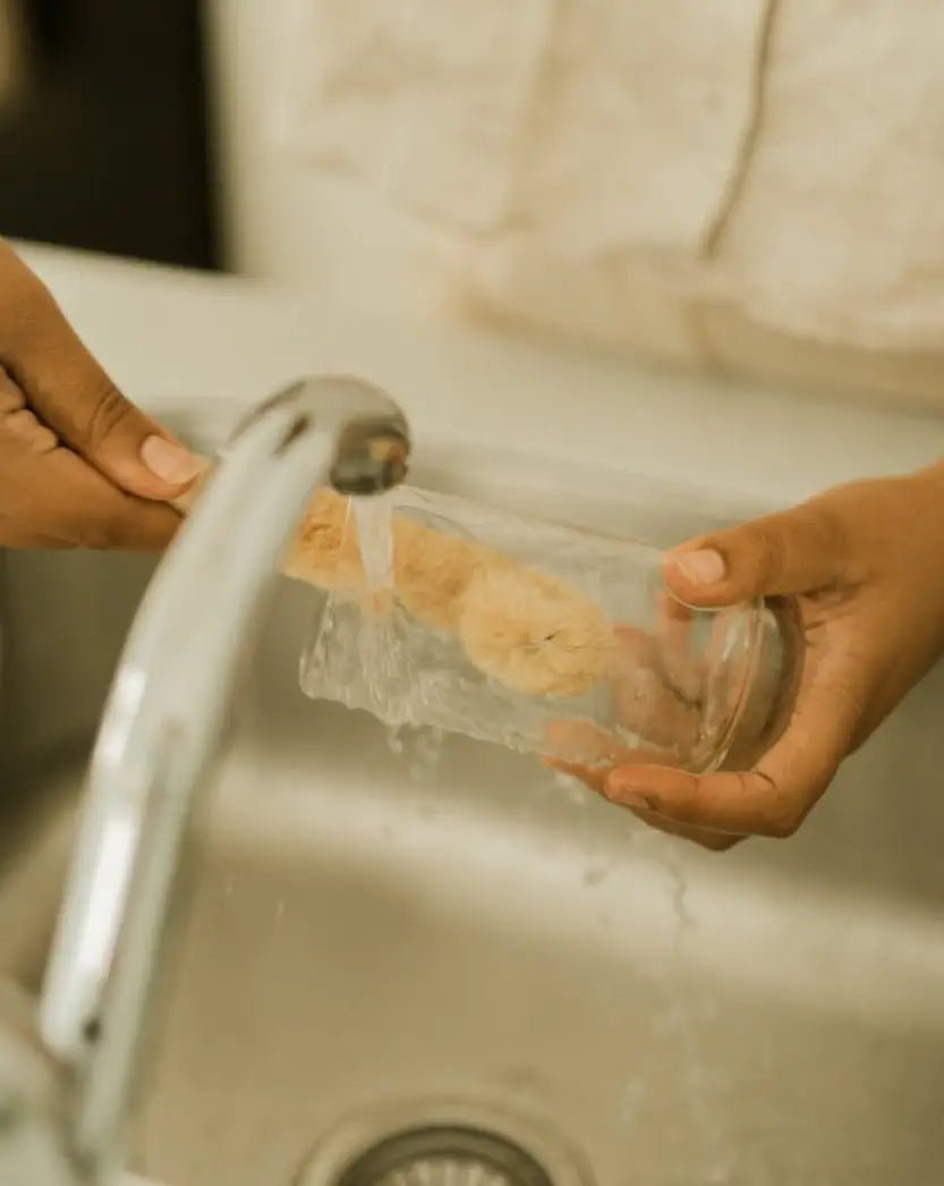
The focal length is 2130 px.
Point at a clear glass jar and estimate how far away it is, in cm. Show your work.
Pixel: (532, 636)
Edges: (289, 572), (788, 703)
Apparent size = sqrt((788 - 289)^2 + (703 - 572)^2) = 516 px
Real size ≈ 15.0 cm
Distance = focal length * real size / apparent size = 2130 * 15.0 / 516 = 61.9 cm
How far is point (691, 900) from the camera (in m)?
0.731
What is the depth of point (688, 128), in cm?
69.3
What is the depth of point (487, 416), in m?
0.717
